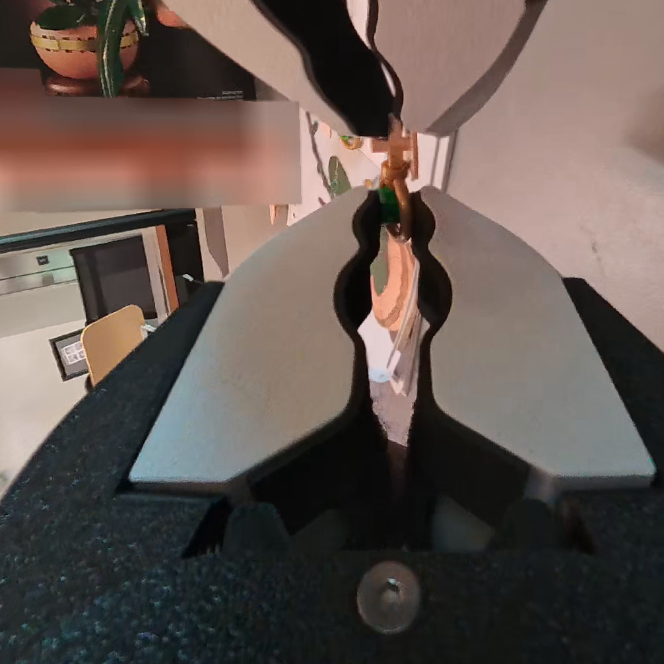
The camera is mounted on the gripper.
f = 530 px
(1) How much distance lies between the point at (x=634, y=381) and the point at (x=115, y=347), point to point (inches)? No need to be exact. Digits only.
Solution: 89
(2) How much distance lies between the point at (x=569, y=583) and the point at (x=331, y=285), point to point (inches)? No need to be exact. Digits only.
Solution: 2
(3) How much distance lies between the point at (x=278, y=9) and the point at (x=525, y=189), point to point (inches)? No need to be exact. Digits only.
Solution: 4
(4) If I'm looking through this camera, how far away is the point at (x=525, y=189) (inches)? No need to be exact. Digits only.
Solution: 6
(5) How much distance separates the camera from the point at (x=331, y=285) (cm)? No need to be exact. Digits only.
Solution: 9
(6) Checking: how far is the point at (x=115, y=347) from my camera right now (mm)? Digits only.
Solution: 2161
